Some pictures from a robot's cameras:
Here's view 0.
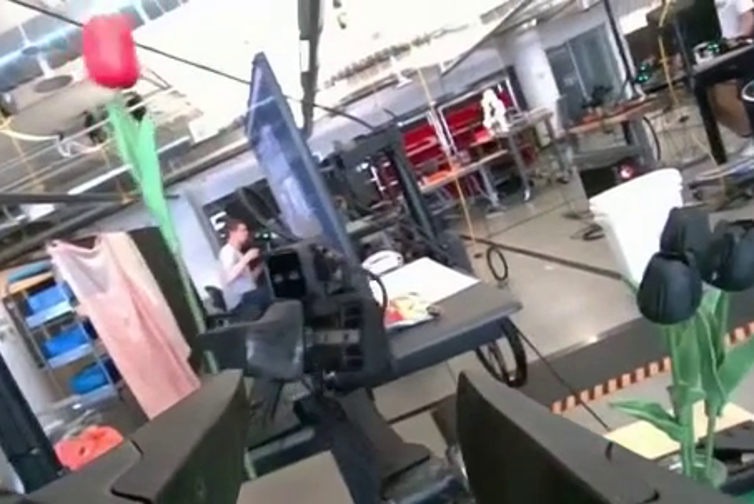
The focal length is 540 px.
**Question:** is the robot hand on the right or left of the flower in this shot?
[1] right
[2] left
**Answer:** [2] left

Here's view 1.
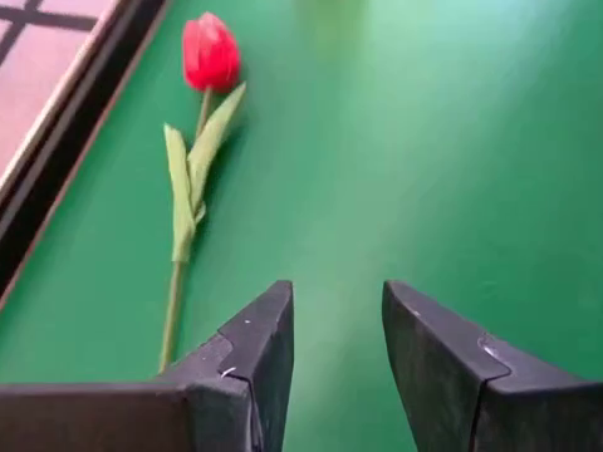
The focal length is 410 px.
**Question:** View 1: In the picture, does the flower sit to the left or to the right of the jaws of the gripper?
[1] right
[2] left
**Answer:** [2] left

